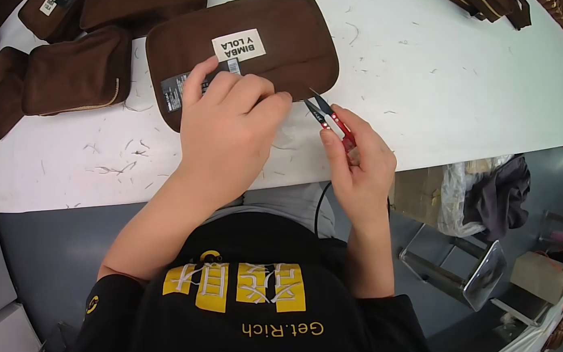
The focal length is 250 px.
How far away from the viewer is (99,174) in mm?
296

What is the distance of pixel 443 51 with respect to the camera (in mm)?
353

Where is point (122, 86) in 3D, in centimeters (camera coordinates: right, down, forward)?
(-21.6, -12.5, 27.6)

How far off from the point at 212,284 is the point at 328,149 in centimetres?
18.9

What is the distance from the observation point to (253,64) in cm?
23.6

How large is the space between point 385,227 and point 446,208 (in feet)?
1.133

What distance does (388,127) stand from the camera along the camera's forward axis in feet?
1.134

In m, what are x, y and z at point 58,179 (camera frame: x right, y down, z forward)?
(-0.367, 0.005, 0.288)

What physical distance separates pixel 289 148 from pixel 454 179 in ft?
1.435

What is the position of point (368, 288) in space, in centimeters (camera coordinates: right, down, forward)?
(12.8, 16.1, 31.8)

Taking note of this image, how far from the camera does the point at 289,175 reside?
1.080ft

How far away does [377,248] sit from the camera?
0.301 m

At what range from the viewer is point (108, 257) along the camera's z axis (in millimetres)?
264

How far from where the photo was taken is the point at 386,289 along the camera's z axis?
336mm

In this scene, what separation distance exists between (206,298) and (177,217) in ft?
0.291

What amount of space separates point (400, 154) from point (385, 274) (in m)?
0.181

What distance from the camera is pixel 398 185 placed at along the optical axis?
0.778 m

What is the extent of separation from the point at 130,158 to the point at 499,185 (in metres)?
0.884
